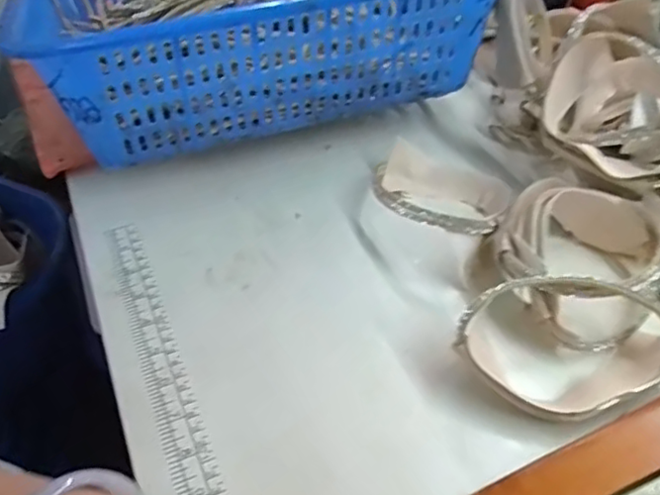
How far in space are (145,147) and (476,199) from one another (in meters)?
0.26

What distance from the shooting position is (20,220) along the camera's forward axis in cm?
68.3

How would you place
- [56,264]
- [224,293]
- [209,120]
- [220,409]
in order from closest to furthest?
[220,409]
[224,293]
[209,120]
[56,264]

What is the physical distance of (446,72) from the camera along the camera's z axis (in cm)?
52.3

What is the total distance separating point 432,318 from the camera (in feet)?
1.42

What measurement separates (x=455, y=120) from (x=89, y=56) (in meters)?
0.32

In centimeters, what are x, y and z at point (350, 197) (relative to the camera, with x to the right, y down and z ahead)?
(1.7, -4.1, 50.7)

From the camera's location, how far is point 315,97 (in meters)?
0.49

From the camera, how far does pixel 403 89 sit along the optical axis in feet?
1.70

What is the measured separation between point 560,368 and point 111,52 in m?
0.36

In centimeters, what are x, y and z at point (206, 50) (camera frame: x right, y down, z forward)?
(-8.8, -14.0, 43.4)

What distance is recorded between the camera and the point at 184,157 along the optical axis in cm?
48.6

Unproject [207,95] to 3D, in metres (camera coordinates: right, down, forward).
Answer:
(-0.093, -0.115, 0.465)

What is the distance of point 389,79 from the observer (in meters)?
0.51

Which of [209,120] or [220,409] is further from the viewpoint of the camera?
[209,120]

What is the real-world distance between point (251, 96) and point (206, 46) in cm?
5.9

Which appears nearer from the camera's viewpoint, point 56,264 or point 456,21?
point 456,21

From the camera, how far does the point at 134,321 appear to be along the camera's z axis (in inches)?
16.43

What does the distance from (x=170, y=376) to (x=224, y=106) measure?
21.0cm

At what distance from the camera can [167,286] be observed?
0.43m

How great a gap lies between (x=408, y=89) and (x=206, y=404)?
0.30m

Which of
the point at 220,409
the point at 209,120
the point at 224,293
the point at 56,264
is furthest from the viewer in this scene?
the point at 56,264
